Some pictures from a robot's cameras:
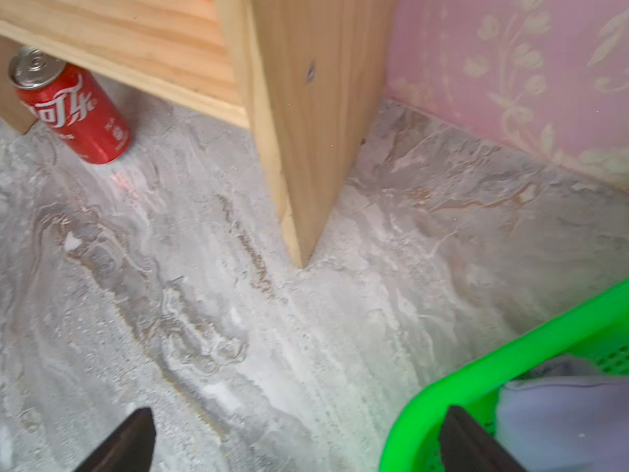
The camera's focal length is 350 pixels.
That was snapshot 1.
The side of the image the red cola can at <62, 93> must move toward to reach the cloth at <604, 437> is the right.
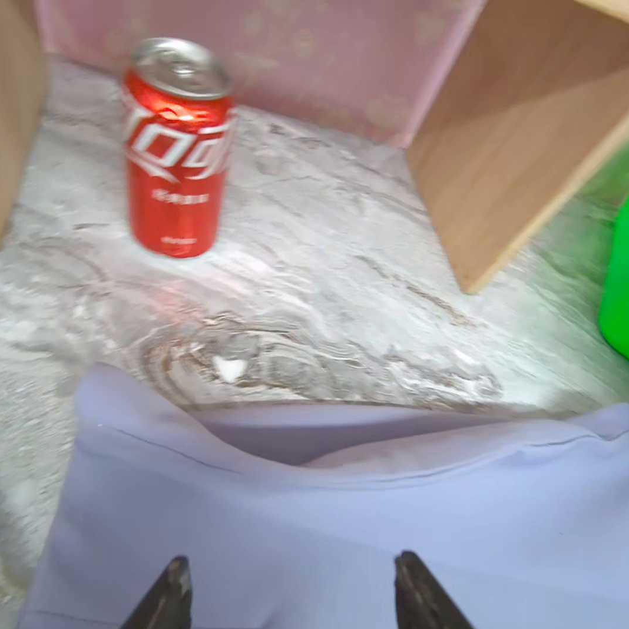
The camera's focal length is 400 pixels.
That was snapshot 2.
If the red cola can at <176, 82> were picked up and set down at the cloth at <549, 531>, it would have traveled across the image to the right.
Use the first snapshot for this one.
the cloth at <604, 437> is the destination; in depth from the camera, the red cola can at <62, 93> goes closer
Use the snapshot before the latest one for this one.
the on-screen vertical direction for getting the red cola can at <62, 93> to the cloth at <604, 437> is down
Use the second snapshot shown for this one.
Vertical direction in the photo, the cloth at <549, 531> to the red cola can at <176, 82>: up.
